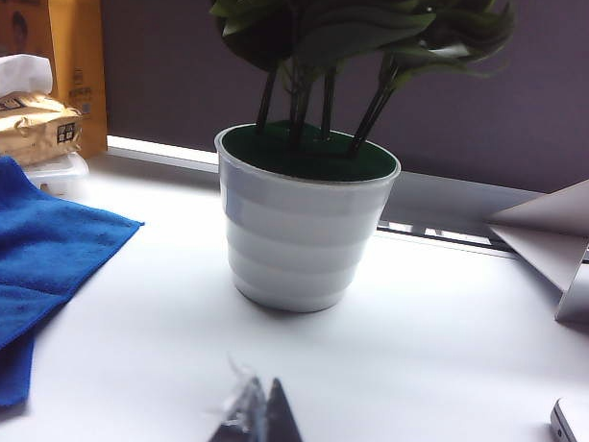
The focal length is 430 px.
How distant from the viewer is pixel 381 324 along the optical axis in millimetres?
381

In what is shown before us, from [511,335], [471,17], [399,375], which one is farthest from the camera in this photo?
[511,335]

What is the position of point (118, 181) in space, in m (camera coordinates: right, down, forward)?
(-0.233, -0.053, 0.588)

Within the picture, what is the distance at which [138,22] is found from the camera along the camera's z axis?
1.983 feet

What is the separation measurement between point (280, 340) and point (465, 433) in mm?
145

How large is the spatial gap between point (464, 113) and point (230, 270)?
39.1 centimetres

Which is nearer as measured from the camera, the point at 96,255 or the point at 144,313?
the point at 144,313

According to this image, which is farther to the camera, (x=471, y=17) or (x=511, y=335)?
(x=511, y=335)

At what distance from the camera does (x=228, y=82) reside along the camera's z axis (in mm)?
625

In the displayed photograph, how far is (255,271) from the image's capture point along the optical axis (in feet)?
1.201

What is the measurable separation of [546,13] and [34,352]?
25.15 inches

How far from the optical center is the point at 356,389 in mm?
309

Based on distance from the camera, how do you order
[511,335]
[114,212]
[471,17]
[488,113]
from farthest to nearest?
1. [488,113]
2. [114,212]
3. [511,335]
4. [471,17]

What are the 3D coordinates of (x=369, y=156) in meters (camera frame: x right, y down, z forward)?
(0.067, -0.058, 0.390)

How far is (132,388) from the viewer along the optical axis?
288mm

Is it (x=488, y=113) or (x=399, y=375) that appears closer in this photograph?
(x=399, y=375)

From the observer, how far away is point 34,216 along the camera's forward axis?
0.430m

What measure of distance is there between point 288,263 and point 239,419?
26.8 centimetres

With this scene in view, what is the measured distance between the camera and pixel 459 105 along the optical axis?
58.8cm

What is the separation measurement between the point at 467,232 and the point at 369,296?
0.805 ft

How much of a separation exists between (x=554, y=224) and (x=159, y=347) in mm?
511

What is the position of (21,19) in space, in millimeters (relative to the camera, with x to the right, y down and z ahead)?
(-334, -247, 543)

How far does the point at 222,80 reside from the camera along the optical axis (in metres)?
0.625
